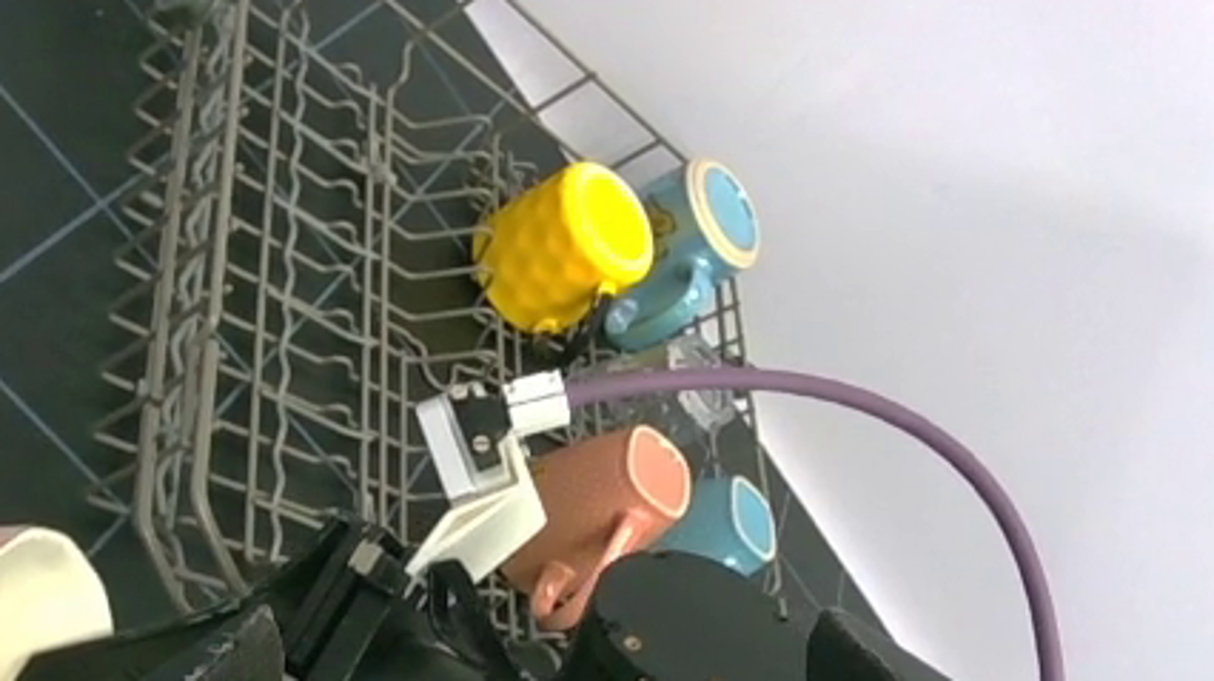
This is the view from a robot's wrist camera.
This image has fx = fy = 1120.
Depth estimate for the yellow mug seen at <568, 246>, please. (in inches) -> 26.5 inches
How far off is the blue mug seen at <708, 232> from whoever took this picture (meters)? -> 0.743 meters
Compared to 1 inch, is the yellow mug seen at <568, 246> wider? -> yes
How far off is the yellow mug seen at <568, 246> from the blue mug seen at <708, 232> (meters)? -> 0.118 meters
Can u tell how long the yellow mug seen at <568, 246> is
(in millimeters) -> 112 millimeters
